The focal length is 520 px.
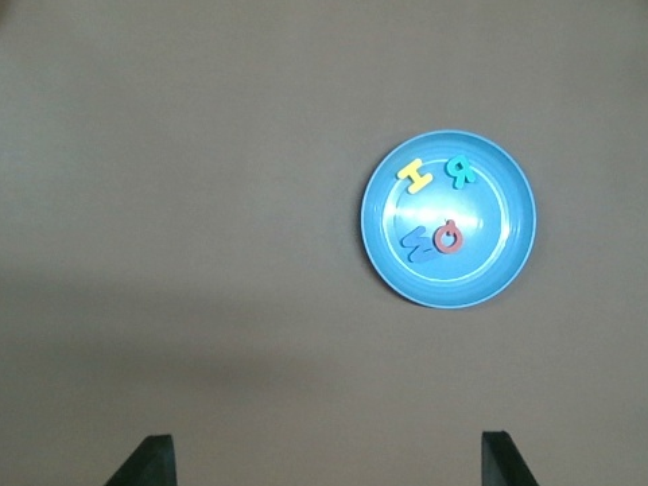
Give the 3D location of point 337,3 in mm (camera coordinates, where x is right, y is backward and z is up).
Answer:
(16, -587, 269)

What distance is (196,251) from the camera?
584mm

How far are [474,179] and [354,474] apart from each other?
362 mm

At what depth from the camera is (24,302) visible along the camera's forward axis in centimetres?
58.1

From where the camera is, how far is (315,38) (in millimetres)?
587

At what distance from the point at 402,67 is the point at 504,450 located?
0.525 meters

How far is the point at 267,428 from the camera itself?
23.05 inches

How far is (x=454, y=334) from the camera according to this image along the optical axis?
58.9 centimetres

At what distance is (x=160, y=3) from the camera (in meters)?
0.584

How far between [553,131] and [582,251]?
5.72 inches

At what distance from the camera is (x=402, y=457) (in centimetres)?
58.7

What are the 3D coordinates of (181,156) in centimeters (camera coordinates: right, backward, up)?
(-15.5, -58.4, 9.4)

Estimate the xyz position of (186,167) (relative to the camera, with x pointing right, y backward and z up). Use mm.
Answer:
(-149, -585, 83)

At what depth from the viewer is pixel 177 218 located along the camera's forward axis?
0.584 meters

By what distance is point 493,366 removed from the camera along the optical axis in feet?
1.934

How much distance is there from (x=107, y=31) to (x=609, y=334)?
66.6 cm

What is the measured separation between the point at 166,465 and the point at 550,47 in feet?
2.017

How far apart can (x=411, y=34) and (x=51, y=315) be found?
0.504 m
